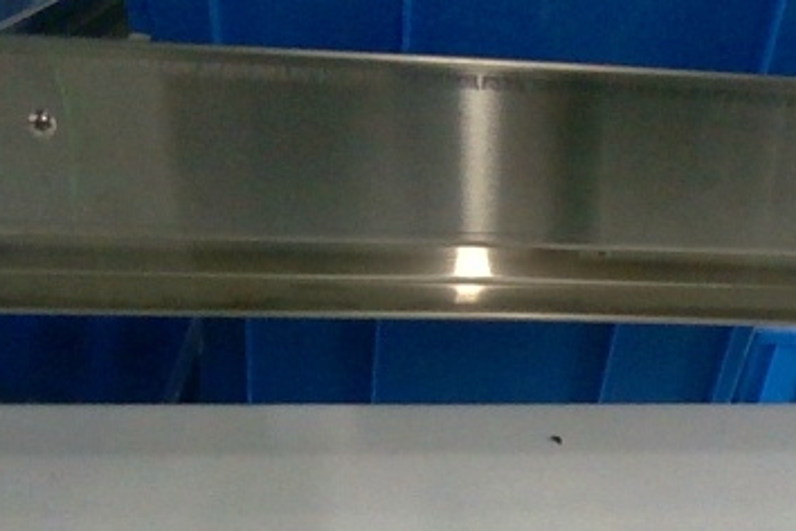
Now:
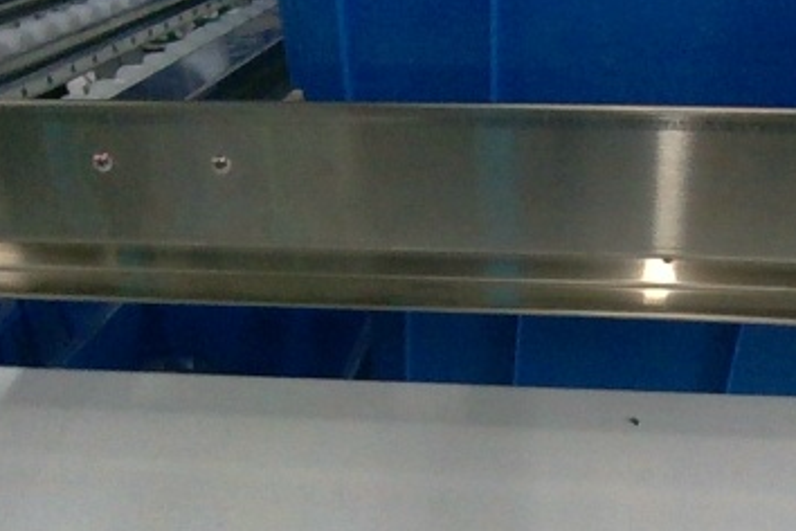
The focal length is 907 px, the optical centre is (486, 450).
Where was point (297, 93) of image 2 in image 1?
[141, 36]
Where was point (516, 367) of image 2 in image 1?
[374, 384]
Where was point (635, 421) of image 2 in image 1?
[557, 439]
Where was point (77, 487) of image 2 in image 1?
out of view
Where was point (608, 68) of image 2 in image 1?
[542, 20]
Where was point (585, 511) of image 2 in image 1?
out of view
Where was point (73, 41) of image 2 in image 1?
out of view
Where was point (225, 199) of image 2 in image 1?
[47, 172]
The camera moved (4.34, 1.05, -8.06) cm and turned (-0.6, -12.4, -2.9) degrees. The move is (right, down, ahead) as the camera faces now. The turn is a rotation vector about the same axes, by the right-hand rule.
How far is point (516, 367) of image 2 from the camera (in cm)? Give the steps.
Same point in image 1: (374, 384)
Lens distortion: small
With the camera's turn undone = (374, 384) rotated by (0.6, 12.4, 2.9) degrees = (575, 374)
Disparity in x = 575 - 516 = 59 px
Pixels from centre = 575 - 486 = 89 px
Depth = (focal length · move right - pixels from centre · move ahead) / disparity = (907 · 4.34 - 89 · (-8.06)) / 59 = (3936.38 - (-717.34)) / 59 = 4653.72 / 59 = 78.9 cm
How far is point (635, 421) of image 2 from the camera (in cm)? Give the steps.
Same point in image 1: (557, 439)
Lens distortion: small
With the camera's turn undone = (557, 439) rotated by (0.6, 12.4, 2.9) degrees = (762, 438)
Disparity in x = 762 - 635 = 127 px
Pixels from centre = 762 - 486 = 276 px
Depth = (focal length · move right - pixels from centre · move ahead) / disparity = (907 · 4.34 - 276 · (-8.06)) / 127 = (3936.38 - (-2224.56)) / 127 = 6160.94 / 127 = 48.5 cm
